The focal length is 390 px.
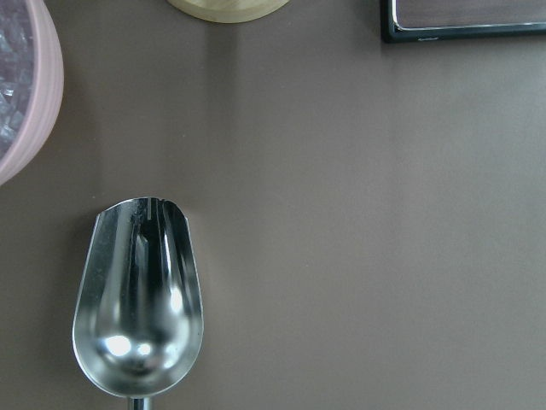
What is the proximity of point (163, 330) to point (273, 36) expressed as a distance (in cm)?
24.6

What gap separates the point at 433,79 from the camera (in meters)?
0.32

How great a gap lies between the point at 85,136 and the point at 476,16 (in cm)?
32.3

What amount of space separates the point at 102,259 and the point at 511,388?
1.201 ft

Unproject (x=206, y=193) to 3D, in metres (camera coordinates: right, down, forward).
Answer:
(-0.055, -0.008, 0.324)

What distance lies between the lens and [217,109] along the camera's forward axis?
31.7 cm

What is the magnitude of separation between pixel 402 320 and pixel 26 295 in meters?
0.32

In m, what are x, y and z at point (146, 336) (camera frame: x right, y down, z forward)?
(-0.098, 0.101, 0.302)

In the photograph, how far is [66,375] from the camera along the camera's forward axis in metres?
0.34

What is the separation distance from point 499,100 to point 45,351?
17.05 inches

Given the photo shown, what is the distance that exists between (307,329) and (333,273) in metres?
0.05

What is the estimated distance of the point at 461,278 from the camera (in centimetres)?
33.8

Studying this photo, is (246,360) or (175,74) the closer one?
(175,74)

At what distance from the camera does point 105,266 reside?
11.82 inches

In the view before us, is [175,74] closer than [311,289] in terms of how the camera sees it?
Yes

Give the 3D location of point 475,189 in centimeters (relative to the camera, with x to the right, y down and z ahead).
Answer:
(16.9, -1.2, 33.0)

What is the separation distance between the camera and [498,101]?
0.32 metres

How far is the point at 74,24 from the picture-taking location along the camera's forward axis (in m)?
0.31

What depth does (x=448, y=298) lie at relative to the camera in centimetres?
33.9

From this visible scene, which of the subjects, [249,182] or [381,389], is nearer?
[249,182]

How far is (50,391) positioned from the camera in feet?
1.10
